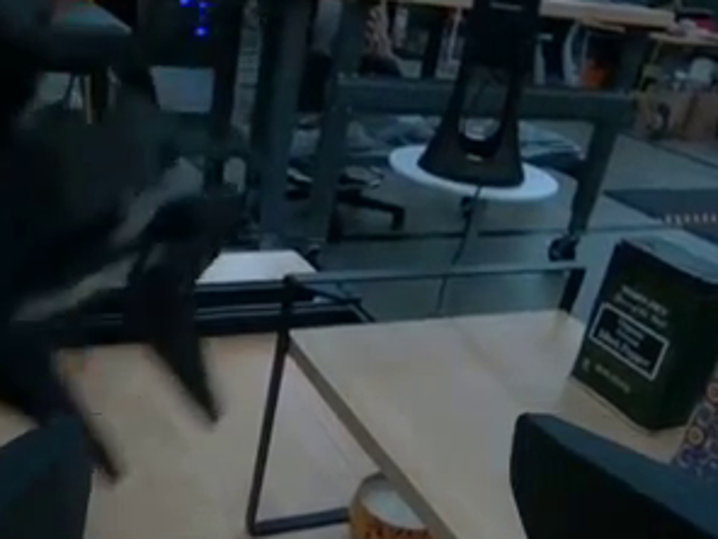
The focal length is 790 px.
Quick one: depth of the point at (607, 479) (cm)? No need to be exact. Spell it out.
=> nine centimetres
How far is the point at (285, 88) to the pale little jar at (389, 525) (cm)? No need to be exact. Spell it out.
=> two hundred thirty-four centimetres
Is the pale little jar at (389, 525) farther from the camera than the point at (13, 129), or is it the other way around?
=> the pale little jar at (389, 525)
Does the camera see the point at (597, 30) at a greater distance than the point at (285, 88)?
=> yes
